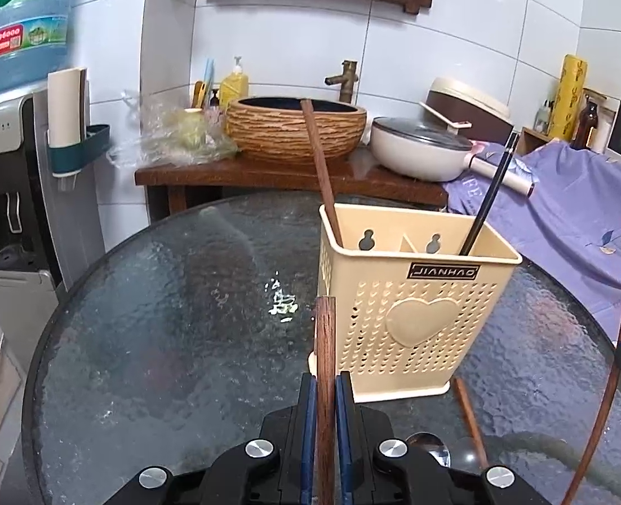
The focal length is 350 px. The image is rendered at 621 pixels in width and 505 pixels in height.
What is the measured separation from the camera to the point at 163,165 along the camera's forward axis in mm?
816

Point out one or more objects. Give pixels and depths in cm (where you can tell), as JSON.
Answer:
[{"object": "cream perforated utensil holder", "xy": [413, 320], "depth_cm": 23.5}, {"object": "round glass table", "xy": [171, 342]}, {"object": "spoon", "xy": [433, 449]}, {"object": "black chopstick", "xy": [489, 196], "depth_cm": 26.7}, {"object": "wooden counter", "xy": [273, 176], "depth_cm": 80.5}, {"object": "water dispenser", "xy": [8, 184]}]

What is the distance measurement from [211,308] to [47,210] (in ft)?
1.907

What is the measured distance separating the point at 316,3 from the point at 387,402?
1.209 meters

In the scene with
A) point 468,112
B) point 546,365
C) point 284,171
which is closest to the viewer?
point 546,365

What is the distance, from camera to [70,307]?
0.351 meters

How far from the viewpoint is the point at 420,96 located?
113.6 centimetres

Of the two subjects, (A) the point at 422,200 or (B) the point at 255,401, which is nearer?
(B) the point at 255,401

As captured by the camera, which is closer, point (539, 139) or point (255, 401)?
point (255, 401)

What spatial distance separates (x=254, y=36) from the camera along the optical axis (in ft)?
3.356

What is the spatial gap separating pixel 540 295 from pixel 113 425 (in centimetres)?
59.9

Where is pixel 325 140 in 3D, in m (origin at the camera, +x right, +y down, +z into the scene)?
(0.036, -0.276, 0.822)

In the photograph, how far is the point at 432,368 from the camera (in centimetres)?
27.7

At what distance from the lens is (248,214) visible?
0.600 meters

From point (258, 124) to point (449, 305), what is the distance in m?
0.700

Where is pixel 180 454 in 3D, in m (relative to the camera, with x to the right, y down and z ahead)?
(-0.106, 0.155, 0.225)

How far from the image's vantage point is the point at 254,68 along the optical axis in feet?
3.550

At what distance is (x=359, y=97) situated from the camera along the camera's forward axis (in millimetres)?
1142
